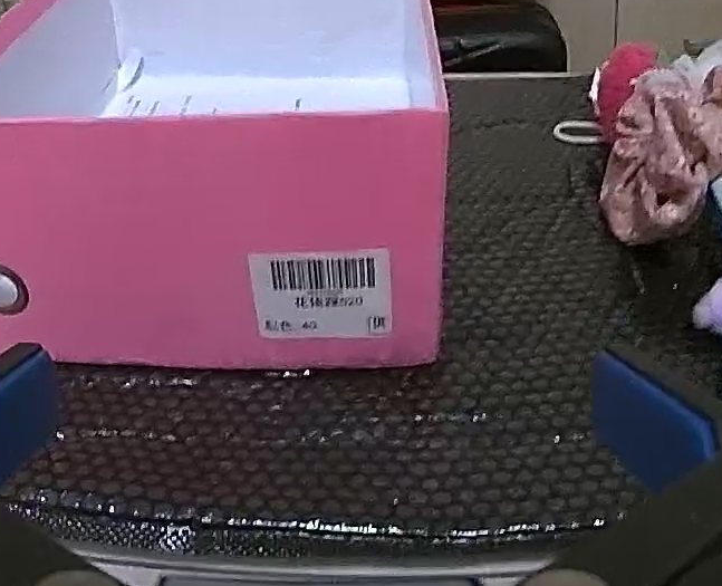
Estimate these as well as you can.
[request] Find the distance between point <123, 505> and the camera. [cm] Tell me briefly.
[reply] Looking through the camera, point <123, 505> is about 26.1 cm away.
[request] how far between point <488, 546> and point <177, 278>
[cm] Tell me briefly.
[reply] The real-world distance between point <488, 546> and point <177, 278> is approximately 14.2 cm.
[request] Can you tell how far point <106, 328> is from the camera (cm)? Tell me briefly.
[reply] From where the picture was taken, point <106, 328> is about 31.1 cm away.
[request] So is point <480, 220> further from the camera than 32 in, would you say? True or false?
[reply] false
